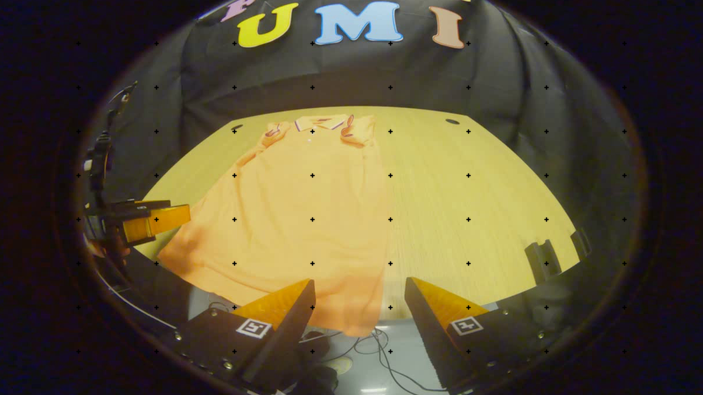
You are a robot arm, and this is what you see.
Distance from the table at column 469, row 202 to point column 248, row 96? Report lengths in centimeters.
~94.7 cm.
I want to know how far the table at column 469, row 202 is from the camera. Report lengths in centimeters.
~24.8 cm.
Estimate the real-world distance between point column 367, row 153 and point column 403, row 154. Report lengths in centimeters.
~7.4 cm.
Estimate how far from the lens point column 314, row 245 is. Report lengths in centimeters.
~20.7 cm.
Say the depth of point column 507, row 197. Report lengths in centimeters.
~25.0 cm.
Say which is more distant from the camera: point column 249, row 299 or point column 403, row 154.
Point column 403, row 154.
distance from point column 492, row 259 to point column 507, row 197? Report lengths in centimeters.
~15.9 cm.
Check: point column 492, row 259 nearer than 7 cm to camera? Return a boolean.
False
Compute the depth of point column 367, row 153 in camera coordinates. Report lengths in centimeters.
~36.5 cm.
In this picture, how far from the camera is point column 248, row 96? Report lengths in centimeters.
~64.9 cm.
